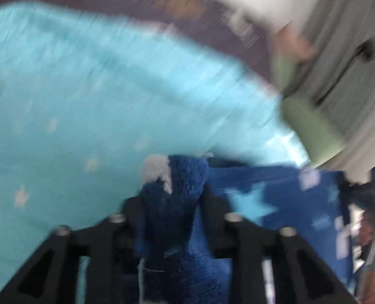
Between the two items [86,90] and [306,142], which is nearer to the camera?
[86,90]

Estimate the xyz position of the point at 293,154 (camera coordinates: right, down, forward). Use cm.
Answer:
(46.0, 1.9, 71.1)

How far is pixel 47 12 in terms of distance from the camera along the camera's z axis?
38.5 cm

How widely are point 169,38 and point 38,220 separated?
2.419 feet

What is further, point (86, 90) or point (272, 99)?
point (272, 99)

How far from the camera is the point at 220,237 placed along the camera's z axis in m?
0.07

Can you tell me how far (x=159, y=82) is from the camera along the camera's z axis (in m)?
0.56

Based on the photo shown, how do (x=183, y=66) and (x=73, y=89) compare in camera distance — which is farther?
(x=183, y=66)

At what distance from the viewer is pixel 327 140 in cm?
91.1

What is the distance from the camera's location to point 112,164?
0.730ft

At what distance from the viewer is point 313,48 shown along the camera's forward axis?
3.584ft

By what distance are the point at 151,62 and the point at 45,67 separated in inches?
13.55

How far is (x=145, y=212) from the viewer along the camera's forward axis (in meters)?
0.10

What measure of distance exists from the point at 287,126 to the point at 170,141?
1.03m

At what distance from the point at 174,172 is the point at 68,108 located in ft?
0.81

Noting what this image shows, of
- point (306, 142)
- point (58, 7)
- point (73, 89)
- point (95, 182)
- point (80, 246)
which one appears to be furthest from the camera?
point (306, 142)

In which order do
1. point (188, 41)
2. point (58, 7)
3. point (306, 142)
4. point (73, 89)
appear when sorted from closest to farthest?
point (73, 89)
point (58, 7)
point (188, 41)
point (306, 142)

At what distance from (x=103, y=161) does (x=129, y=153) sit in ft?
0.14

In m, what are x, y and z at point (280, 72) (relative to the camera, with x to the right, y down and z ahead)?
(0.712, -0.581, 1.181)

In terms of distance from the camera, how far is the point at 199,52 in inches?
27.95

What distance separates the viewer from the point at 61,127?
0.712ft

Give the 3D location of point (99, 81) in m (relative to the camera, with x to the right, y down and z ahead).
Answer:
(-0.236, -0.190, 0.432)

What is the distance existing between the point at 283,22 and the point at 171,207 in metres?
1.69
